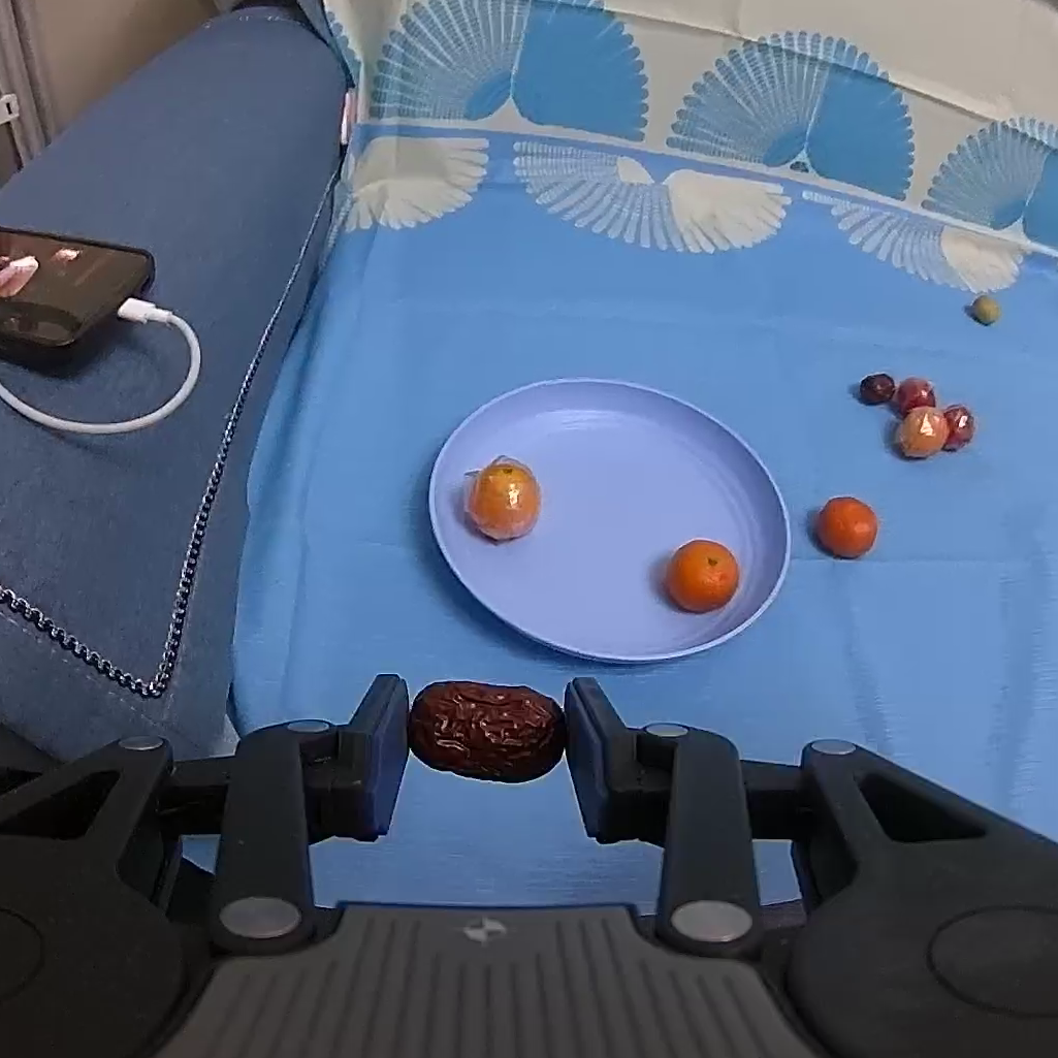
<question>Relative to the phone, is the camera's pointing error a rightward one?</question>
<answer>yes</answer>
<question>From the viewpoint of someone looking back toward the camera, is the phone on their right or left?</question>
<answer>right</answer>
